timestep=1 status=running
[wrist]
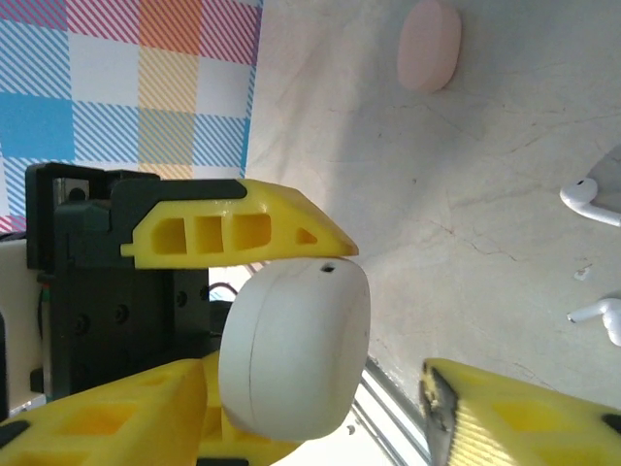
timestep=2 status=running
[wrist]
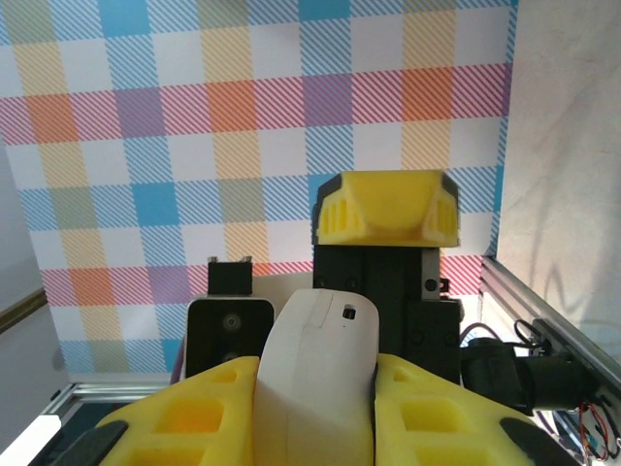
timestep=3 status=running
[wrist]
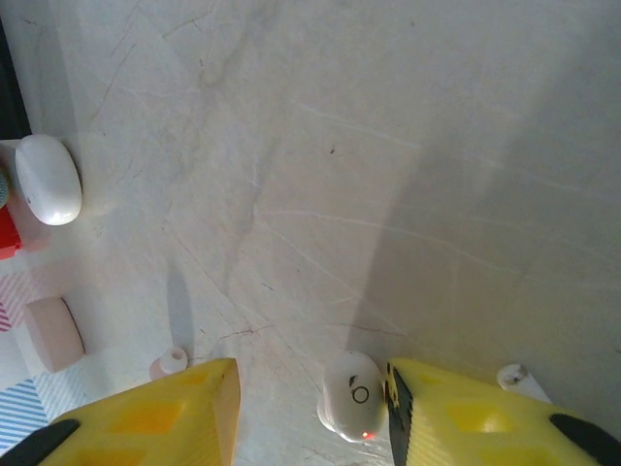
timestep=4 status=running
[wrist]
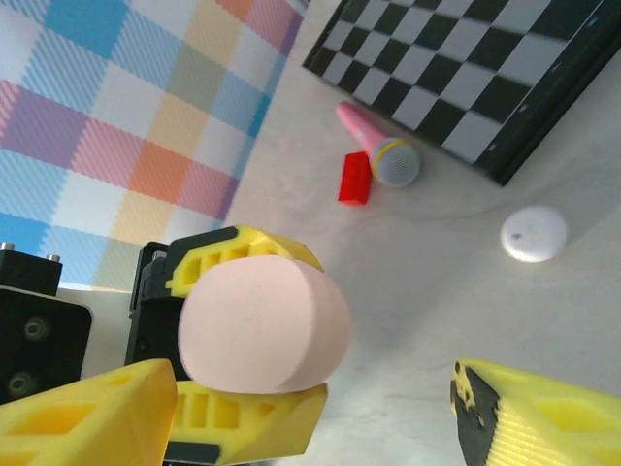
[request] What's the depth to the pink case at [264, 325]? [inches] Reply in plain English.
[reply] 4.3 in or so.
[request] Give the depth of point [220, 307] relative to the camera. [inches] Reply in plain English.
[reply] Roughly 4.7 in.
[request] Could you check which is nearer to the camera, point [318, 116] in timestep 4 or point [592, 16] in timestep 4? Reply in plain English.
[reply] Closer: point [592, 16] in timestep 4
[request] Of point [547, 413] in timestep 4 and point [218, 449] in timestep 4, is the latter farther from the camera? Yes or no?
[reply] yes
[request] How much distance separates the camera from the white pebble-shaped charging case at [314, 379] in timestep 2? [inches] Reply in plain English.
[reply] The white pebble-shaped charging case at [314, 379] in timestep 2 sits about 3.0 in away.
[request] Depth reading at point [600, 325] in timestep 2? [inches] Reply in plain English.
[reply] Maybe 16.5 in.
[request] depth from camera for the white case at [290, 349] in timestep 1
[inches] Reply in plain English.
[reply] Roughly 3.4 in from the viewpoint.
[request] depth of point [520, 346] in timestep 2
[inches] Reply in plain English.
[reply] Close to 20.0 in.
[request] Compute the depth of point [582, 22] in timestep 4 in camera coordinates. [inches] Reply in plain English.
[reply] It's about 12.2 in away.
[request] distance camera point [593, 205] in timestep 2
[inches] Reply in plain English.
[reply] 16.7 in from the camera.
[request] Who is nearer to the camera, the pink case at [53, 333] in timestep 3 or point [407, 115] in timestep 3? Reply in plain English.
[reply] Pretty sure it's point [407, 115] in timestep 3.
